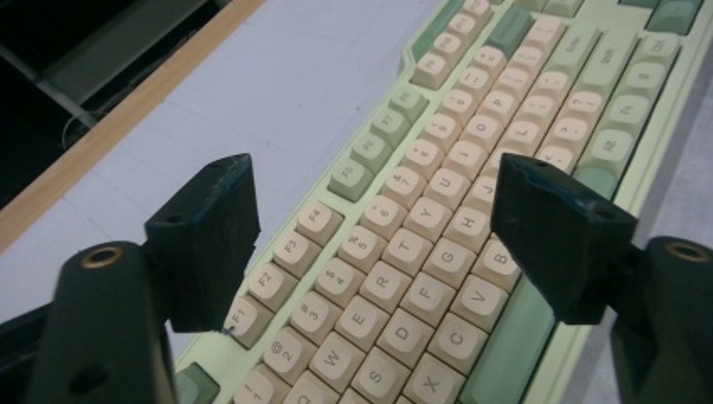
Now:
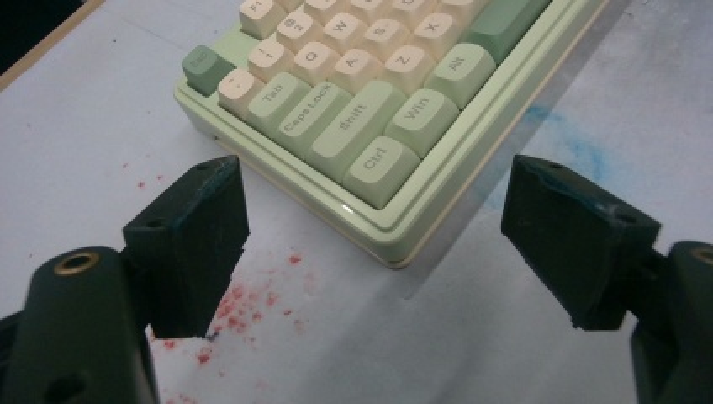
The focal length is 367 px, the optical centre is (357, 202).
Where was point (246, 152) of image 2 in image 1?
out of view
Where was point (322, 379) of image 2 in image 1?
out of view
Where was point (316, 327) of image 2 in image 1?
out of view
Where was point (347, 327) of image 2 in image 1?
out of view
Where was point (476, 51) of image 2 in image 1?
out of view
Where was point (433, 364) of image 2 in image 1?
out of view
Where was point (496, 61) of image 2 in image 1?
out of view
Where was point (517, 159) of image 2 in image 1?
on the gripper
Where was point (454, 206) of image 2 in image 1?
out of view
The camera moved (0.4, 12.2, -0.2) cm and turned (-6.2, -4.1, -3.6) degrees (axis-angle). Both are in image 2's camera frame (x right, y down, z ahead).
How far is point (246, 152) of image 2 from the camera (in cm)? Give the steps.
Same point in image 1: out of view, so can't triangulate
Depth by eye: about 15.4 cm
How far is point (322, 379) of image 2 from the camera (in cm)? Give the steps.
Same point in image 1: out of view, so can't triangulate
Depth by eye: about 12.2 cm
